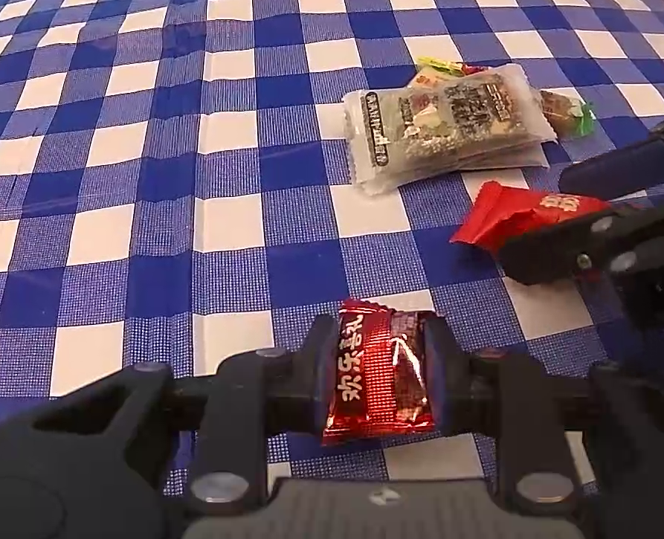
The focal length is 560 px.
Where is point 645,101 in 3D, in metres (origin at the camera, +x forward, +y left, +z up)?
(0.265, -0.175, 0.090)

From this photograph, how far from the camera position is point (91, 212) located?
0.728 ft

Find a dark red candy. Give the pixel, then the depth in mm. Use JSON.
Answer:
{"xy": [380, 371], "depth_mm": 145}

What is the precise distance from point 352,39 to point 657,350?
22.7cm

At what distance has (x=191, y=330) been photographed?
0.626ft

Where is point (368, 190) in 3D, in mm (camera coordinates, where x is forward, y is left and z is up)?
(227, -15, 32)

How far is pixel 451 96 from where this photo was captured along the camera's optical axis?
0.23 metres

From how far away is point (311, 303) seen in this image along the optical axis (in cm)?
19.7

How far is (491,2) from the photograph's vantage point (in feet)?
1.05

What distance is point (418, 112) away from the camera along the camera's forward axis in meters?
0.23

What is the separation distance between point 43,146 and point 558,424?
10.20 inches

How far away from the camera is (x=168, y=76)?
276 millimetres

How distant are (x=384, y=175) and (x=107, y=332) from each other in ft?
0.41

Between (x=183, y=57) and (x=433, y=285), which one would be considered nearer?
(x=433, y=285)

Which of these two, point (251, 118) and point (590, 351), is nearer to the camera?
point (590, 351)

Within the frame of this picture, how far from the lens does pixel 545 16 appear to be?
0.31 m

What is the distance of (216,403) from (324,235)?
13.5 centimetres

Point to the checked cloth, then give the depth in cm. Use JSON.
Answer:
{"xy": [138, 96], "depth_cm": 26.6}
